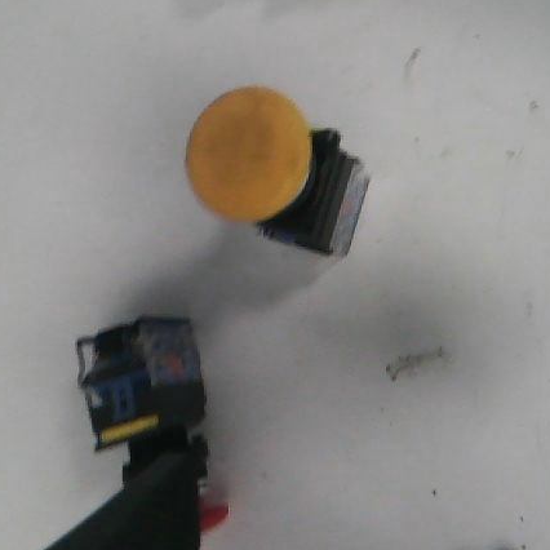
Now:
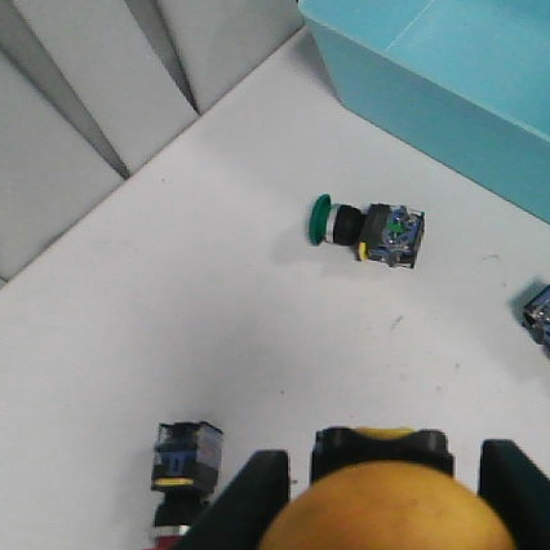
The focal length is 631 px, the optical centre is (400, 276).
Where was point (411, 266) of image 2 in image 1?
out of view
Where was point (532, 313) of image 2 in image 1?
out of view
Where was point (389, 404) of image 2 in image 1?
[436, 204]
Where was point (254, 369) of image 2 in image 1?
hidden
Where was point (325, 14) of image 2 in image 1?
out of view
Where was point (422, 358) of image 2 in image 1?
[470, 112]
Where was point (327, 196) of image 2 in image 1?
out of view
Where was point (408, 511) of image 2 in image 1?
moved
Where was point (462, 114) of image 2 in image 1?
out of view
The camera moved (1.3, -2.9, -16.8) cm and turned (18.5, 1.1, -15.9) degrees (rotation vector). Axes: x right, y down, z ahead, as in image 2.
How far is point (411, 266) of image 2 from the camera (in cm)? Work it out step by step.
In image 1: out of view, so can't triangulate
Estimated depth ≈ 44.0 cm
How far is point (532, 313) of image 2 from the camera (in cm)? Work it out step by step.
In image 1: out of view, so can't triangulate
Estimated depth ≈ 39.1 cm
